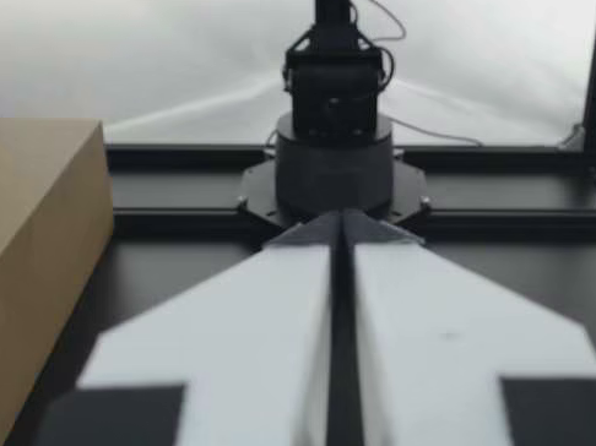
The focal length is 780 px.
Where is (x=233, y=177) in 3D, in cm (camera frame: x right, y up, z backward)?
(-7.4, 5.3, -91.3)

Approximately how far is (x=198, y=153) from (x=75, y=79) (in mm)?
182

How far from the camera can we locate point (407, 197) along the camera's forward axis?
2.659 ft

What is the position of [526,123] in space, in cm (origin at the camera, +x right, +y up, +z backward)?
(29.3, 12.8, -98.3)

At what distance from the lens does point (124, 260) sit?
0.756 metres

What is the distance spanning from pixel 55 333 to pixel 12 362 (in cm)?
8.6

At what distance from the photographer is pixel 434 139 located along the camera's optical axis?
3.220ft

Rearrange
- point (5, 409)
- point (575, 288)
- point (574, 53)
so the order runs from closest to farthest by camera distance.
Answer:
point (5, 409), point (575, 288), point (574, 53)

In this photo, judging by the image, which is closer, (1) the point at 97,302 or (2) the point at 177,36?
(1) the point at 97,302

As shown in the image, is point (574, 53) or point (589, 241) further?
point (574, 53)

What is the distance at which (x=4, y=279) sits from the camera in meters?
0.539

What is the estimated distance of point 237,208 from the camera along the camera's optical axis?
80.2 cm

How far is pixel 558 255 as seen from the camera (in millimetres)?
746

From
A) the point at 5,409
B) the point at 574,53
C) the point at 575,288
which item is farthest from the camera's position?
the point at 574,53

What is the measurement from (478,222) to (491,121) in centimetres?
24.9

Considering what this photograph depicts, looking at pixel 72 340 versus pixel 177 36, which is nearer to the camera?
pixel 72 340

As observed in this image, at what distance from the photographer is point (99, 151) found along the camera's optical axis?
2.464ft

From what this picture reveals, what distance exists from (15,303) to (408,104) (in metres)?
0.629

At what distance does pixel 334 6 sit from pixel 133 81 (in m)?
0.394

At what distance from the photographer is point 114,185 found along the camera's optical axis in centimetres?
90.0

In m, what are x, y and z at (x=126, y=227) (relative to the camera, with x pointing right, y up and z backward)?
(-0.173, -0.004, -0.810)

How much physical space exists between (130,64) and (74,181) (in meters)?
0.352

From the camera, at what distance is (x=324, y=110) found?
2.402 ft
